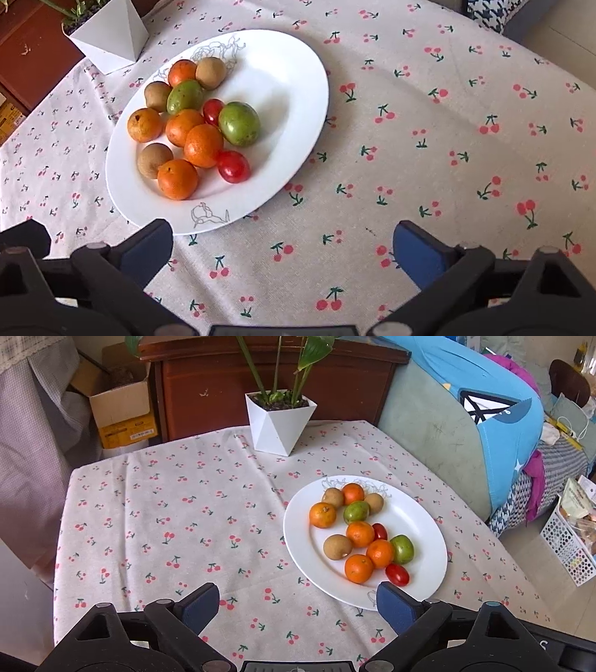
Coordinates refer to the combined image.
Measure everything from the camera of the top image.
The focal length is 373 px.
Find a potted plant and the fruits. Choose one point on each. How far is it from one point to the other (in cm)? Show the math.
Potted plant: pixel (108, 32), depth ≈ 38.2 cm
Fruits: pixel (191, 122), depth ≈ 27.8 cm
Offset across the image ≈ 16.9 cm
Depth offset = 38.2 - 27.8 = 10.4 cm
Distance = √(offset across the image² + depth offset²) = √(16.9² + 10.4²) = 19.8 cm
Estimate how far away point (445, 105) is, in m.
0.242
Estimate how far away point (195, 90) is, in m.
0.304
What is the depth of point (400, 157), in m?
0.231
